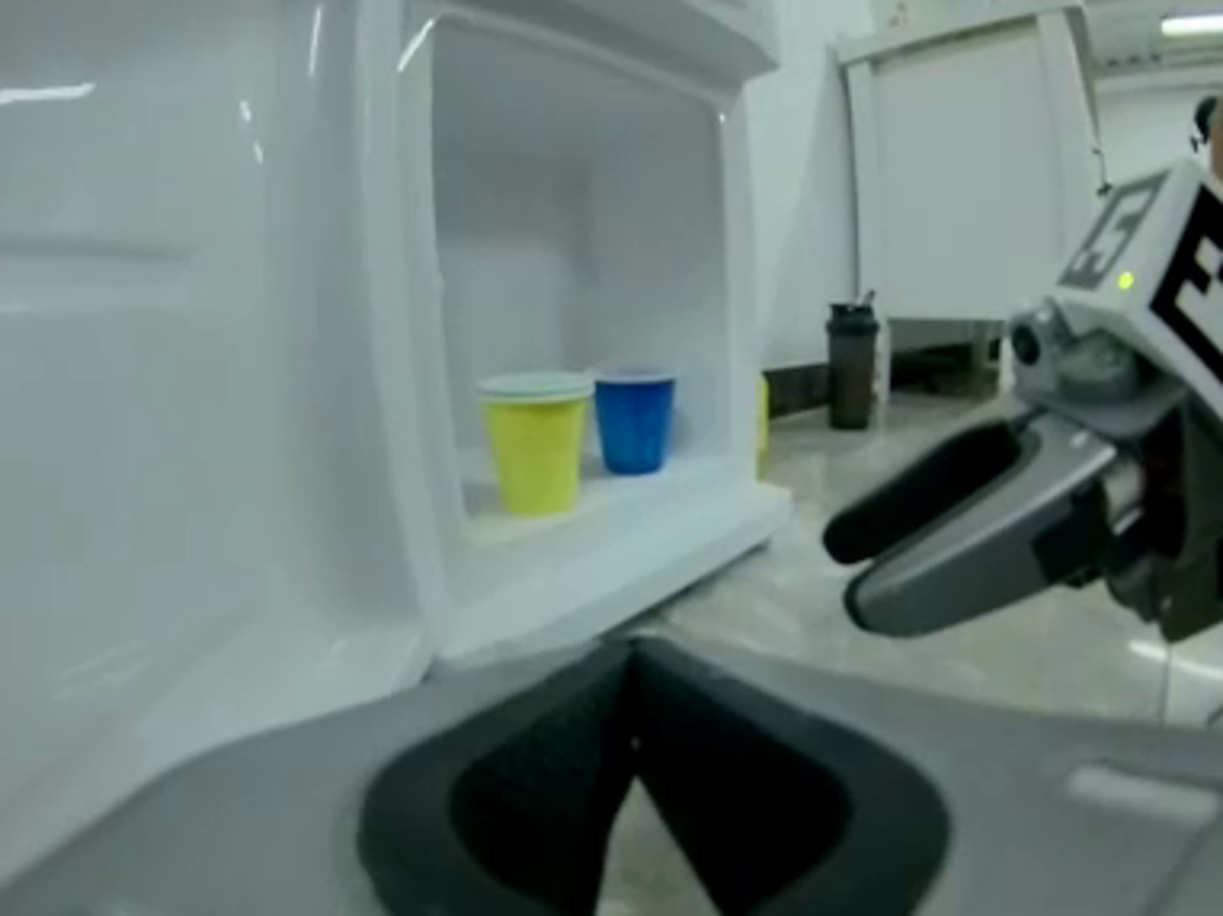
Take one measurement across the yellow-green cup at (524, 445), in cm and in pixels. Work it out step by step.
True size: about 5.7 cm
Endpoints: (491, 445), (584, 445)
Apparent size = 584 - 491 = 93 px
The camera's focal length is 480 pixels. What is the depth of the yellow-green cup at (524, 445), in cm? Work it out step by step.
Depth = focal length * true size / apparent size = 480 * 5.7 / 93 = 29.4 cm
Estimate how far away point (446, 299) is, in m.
0.390
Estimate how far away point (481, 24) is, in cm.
22.3
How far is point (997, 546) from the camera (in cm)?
11.9
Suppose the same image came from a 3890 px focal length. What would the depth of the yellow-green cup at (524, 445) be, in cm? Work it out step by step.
Depth = focal length * true size / apparent size = 3890 * 5.7 / 93 = 238.4 cm
